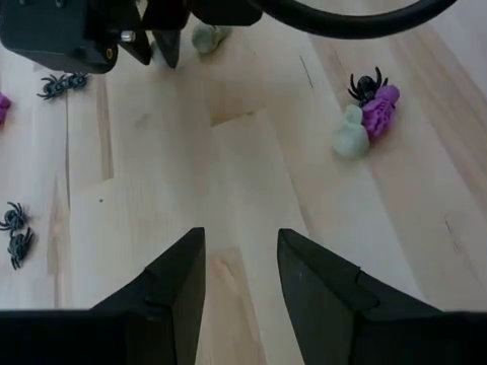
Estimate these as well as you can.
Question: Would you say the black spider @ [362, 91] is left or right of the gripper?
Answer: right

Question: up/down in my cam frame to face the black spider @ [362, 91]
Answer: up

Question: What's the remaining forward stroke to the black spider @ [362, 91]? (in m)
Answer: 0.121

